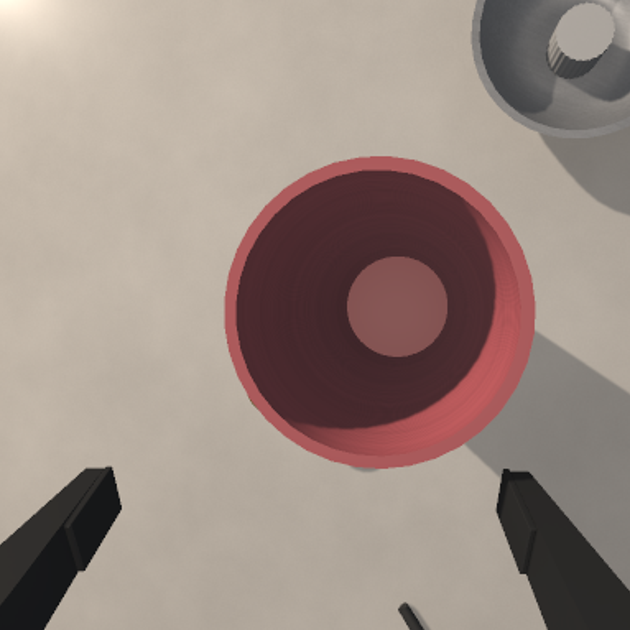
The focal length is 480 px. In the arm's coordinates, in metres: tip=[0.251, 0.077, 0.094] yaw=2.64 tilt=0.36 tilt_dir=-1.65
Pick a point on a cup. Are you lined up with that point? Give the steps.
Cup: at (379, 311)
Where the gripper would land: (360, 402)
Offset right in the picture ≈ 0.009 m
Offset up in the picture ≈ 0.042 m
Picture right, in the arm's axes = (cos(yaw), sin(yaw)) = (cos(2.64), sin(2.64)) = (-0.877, 0.481)
Picture up, in the arm's axes = (-sin(yaw), cos(yaw)) = (-0.481, -0.877)
Move = offset right × picture right + offset up × picture up = 0.009 × (-0.877, 0.481) + 0.042 × (-0.481, -0.877) = (-0.028, -0.033) m
New position = tip + move = (0.251, 0.077) + (-0.028, -0.033) = (0.223, 0.044) m
Distance to move = √((-0.028)² + (-0.033)²) = 0.043 m
Lined up (within 0.02 m)? 0.043 ≥ 0.02, so no
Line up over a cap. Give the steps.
Cap: at (579, 40)
Where the gripper would land: (360, 402)
Offset right in the picture ≈ 0.083 m
Offset up in the picture ≈ 0.144 m
Picture right, in the arm's axes = (cos(yaw), sin(yaw)) = (cos(2.64), sin(2.64)) = (-0.877, 0.481)
Picture up, in the arm's axes = (-sin(yaw), cos(yaw)) = (-0.481, -0.877)
Move = offset right × picture right + offset up × picture up = 0.083 × (-0.877, 0.481) + 0.144 × (-0.481, -0.877) = (-0.142, -0.086) m
New position = tip + move = (0.251, 0.077) + (-0.142, -0.086) = (0.109, -0.009) m
Distance to move = √((-0.142)² + (-0.086)²) = 0.166 m
Already lined up (within 0.02 m)? 0.166 ≥ 0.02, so no
